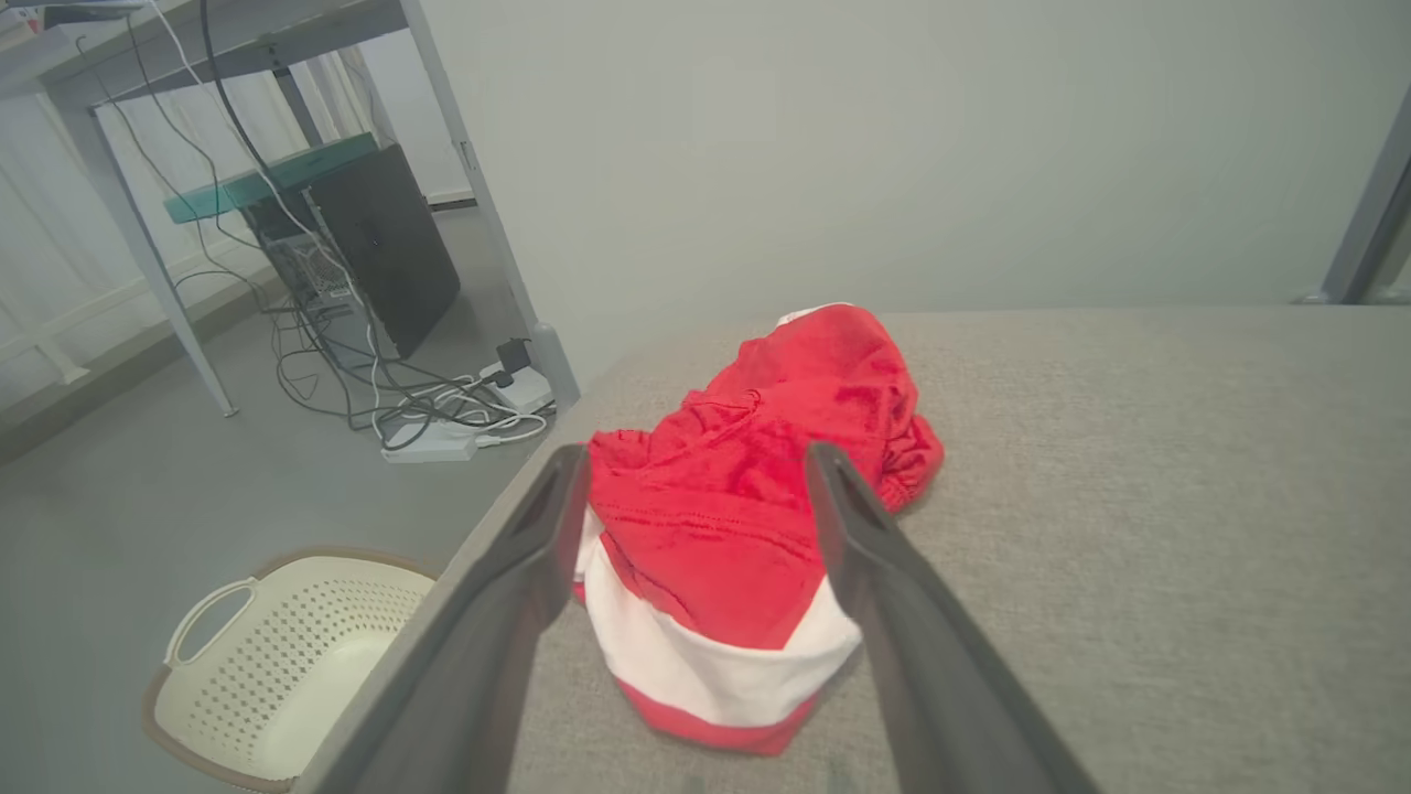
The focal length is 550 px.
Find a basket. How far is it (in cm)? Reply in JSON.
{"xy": [275, 661], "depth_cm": 65.8}
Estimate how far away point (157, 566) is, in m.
0.986
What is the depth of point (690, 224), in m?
0.689
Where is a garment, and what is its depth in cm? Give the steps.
Position in the image: (750, 519)
Edges: (600, 647), (936, 437)
Apparent size = √((936 - 600)² + (647 - 437)²) = 396 px
Physical size ≈ 17.6 cm
Distance = focal length × physical size / apparent size = 550 × 17.6 / 396 = 24.4 cm
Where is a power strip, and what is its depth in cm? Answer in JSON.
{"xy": [442, 431], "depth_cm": 110.0}
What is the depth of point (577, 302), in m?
0.808
